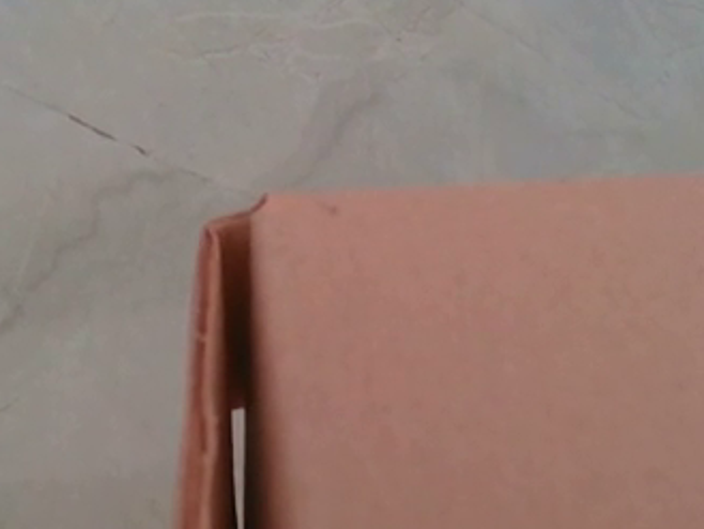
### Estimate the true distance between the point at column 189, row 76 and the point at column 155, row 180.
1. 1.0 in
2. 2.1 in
1.

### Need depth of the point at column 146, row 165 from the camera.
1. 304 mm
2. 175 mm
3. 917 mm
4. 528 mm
2.

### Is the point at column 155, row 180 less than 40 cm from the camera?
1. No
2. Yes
2.

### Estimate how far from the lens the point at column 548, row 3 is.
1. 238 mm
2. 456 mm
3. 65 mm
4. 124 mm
1.

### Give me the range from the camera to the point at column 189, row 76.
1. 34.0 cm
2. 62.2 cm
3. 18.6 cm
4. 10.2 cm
3.

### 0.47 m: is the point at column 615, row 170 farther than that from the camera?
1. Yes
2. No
2.

